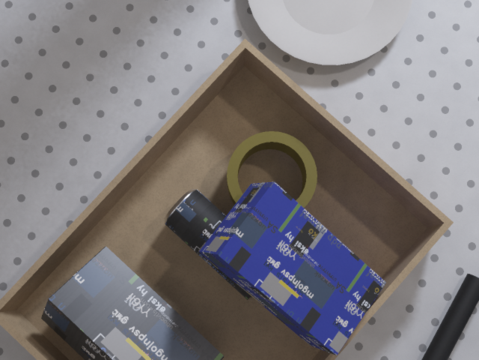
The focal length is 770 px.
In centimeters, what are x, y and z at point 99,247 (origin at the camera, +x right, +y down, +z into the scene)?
(-16.1, 7.7, 88.2)

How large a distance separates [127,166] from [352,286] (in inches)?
10.62

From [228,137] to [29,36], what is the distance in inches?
10.56

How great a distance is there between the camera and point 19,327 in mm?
819

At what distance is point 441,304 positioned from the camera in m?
0.880

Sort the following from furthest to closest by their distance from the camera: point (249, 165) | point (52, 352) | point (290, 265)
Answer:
point (249, 165) → point (52, 352) → point (290, 265)

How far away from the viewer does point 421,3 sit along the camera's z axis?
36.48 inches

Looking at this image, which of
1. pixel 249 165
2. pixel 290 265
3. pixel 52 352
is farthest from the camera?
pixel 249 165

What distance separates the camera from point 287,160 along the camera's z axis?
2.944ft

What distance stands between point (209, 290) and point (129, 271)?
0.102 metres

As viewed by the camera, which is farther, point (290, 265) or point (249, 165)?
point (249, 165)

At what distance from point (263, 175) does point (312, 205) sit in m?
0.066

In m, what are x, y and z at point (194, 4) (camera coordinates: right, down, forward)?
(-0.054, -0.212, 0.924)

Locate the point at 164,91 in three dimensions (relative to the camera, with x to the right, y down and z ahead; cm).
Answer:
(-8.9, -10.5, 91.0)

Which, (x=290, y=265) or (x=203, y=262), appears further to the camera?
(x=203, y=262)

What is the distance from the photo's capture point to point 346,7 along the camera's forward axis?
0.921 meters

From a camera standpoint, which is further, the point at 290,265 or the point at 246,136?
the point at 246,136

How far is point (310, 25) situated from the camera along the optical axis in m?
0.918

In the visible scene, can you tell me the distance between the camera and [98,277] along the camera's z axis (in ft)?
2.658

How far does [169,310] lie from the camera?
82.0 centimetres

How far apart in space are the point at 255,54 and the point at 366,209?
221mm

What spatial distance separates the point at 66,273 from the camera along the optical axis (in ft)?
2.881

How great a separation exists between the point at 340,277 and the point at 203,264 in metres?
0.171
